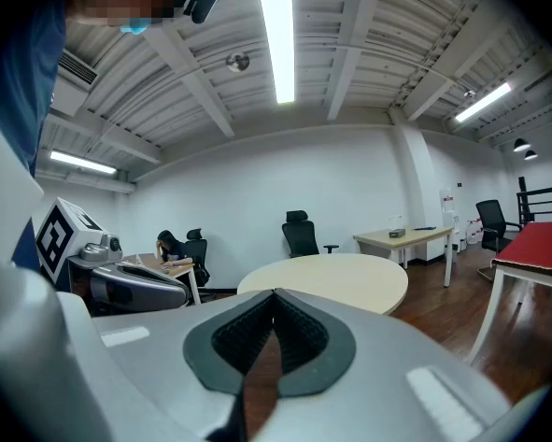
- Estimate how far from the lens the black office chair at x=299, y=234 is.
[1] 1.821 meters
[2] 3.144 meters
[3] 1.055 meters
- 1
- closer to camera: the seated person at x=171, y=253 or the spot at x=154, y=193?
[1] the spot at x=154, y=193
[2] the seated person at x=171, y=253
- 2
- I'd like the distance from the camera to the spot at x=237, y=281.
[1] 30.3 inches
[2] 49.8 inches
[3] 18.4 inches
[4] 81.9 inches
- 4
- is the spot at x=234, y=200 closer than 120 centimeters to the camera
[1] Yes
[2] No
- 2
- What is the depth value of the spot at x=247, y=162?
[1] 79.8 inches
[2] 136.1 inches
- 1
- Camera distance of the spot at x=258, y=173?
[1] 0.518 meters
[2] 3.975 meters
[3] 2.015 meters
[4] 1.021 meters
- 3
